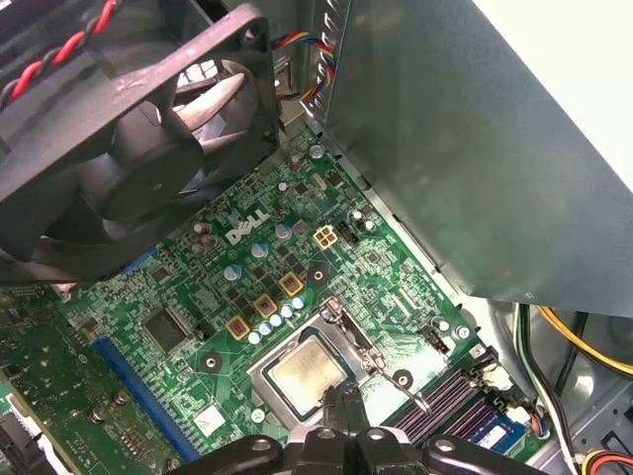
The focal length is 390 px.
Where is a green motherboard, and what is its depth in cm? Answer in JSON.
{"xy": [203, 317], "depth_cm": 21.5}
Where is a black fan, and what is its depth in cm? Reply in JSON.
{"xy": [106, 168], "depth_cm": 10.4}
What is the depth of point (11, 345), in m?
0.150
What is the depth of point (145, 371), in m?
0.211
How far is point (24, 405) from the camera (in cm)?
13.8
